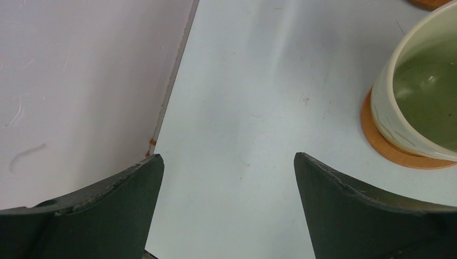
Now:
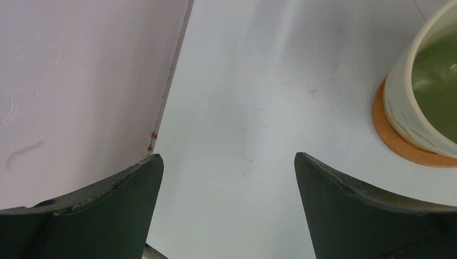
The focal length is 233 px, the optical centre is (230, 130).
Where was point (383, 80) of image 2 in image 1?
[370, 89]
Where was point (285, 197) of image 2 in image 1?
[281, 200]
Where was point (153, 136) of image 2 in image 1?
[152, 143]
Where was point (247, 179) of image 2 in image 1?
[244, 183]
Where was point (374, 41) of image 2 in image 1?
[362, 54]
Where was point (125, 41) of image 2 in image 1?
[129, 50]
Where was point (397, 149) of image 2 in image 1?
[385, 153]
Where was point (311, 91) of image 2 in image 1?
[304, 99]
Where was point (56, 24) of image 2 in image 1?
[66, 32]
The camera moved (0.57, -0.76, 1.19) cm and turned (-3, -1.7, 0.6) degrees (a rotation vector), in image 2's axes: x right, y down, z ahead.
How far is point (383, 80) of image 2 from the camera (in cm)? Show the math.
Match in image 1: (370, 89)
Lens distortion: small
With the camera's turn undone = (370, 89) rotated by (3, 1.7, -0.6) degrees = (381, 74)
Shift in y = 74 − 80 = -6 px, too small to triangulate
Estimated depth ≈ 19.4 cm
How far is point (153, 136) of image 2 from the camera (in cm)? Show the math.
Match in image 1: (152, 143)
Lens distortion: small
With the camera's turn undone = (152, 143) rotated by (3, 1.7, -0.6) degrees = (160, 131)
Shift in x = 160 − 153 = 7 px, too small to triangulate
Estimated depth ≈ 35.6 cm
